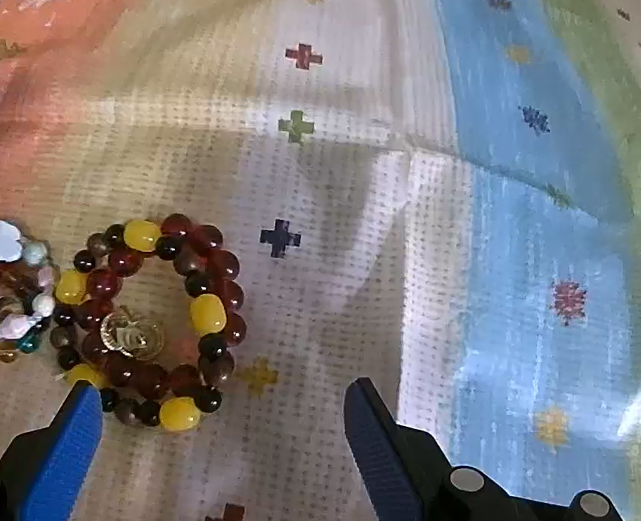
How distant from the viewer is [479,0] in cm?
29.9

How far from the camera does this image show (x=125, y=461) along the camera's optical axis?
5.82 inches

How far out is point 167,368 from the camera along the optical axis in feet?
0.535

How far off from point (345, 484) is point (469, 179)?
0.472ft

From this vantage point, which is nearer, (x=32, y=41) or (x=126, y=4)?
(x=32, y=41)

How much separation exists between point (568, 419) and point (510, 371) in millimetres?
40

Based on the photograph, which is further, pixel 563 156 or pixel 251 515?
pixel 563 156

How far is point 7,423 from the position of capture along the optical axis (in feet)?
0.471

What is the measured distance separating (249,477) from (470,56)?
26.1 centimetres

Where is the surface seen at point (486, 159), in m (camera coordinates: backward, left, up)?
(-0.225, -0.087, 0.051)

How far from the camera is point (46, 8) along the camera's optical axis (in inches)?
9.39

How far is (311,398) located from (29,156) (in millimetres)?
176

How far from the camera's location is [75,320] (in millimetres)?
166

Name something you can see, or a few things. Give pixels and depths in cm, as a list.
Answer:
- gold coin charm (151,323): 16.9 cm

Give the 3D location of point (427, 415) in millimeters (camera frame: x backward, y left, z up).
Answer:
(-169, -43, -58)

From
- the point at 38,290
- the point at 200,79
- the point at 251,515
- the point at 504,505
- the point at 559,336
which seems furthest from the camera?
the point at 200,79

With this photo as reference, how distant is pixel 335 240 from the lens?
19.1 cm

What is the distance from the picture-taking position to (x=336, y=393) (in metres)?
0.167
